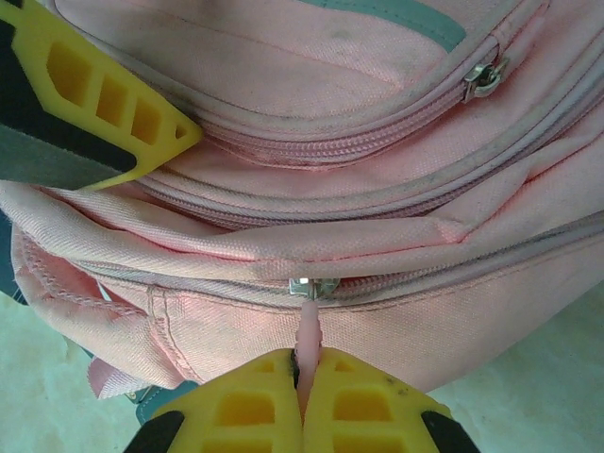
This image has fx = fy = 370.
Work out how far the point at (x=398, y=193) is from the camera's viewpoint.

The depth of the point at (x=398, y=193) is 10.7 centimeters.

Would you say the point at (x=57, y=180) lies more than 4 centimeters from where the camera is?

yes

Tell me the distance from the viewpoint to the point at (x=516, y=434).

The image puts the point at (x=516, y=434) at a depth of 18.6 centimeters.

The point at (x=268, y=127) from the point at (x=141, y=239), distance?

The Euclidean distance from the point at (x=268, y=127) to the point at (x=141, y=239) measures 5.1 centimeters.

Report the depth value at the point at (x=184, y=345).

The point at (x=184, y=345) has a depth from the camera of 12.8 centimeters.

